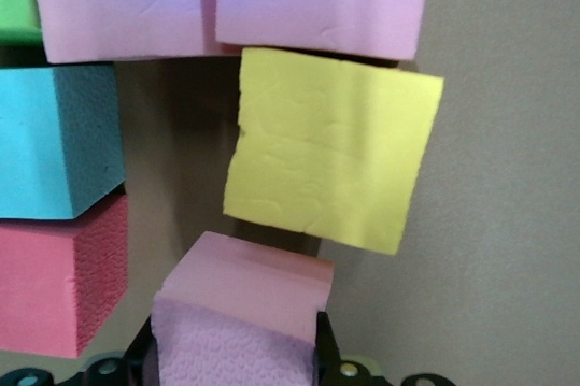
Is the yellow block at 335,130 too wide to fit between gripper fingers that open to 2.3 cm? Write 1 for yes and 0 for no.
1
The pink block at 33,286 is the target. Which way does the yellow block at 335,130 have to move in the image to reach it, right or left?
left
Horizontally in the image, is the yellow block at 335,130 on the left or the right of the light blue block at 19,143?
right
Which way, up or down in the image, would the pink block at 33,286 have to slide to end up at the yellow block at 335,130?
up
For moving the light blue block at 19,143 to the pink block at 33,286, state the direction in the image: up or down.
down
